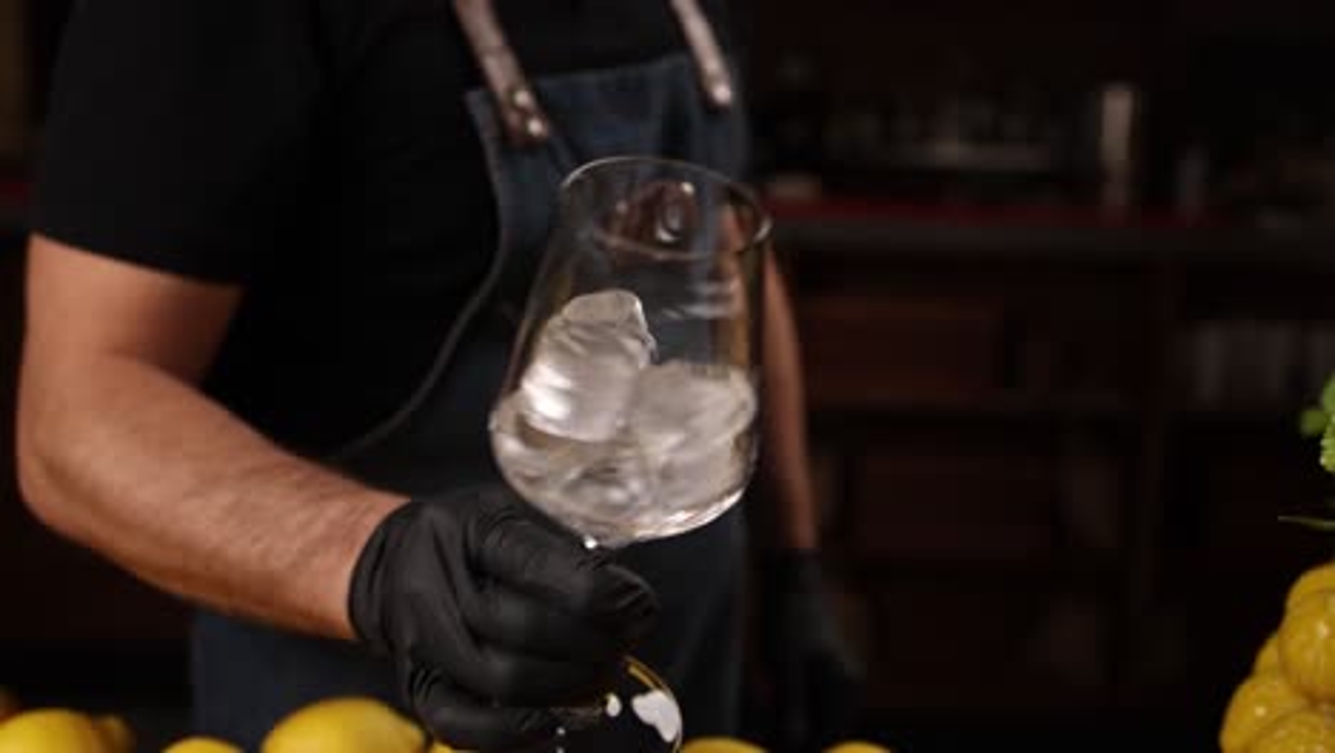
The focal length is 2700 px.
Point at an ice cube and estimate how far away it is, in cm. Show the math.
Location: (586, 366)
Endpoints: (551, 432), (628, 292)
Size in pixels = √((628 - 551)² + (432 - 292)²) = 160 px
Physical size ≈ 5.3 cm
Depth = focal length · physical size / size in pixels = 2700 · 5.3 / 160 = 89.4 cm
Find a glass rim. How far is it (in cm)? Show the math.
Location: (691, 169)
Endpoints: (574, 169), (771, 218)
Size in pixels = √((771 - 574)² + (218 - 169)²) = 203 px
Physical size ≈ 7.1 cm
Depth = focal length · physical size / size in pixels = 2700 · 7.1 / 203 = 94.4 cm
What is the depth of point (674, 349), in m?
0.900
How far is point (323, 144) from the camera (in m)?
1.239
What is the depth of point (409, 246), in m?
1.282
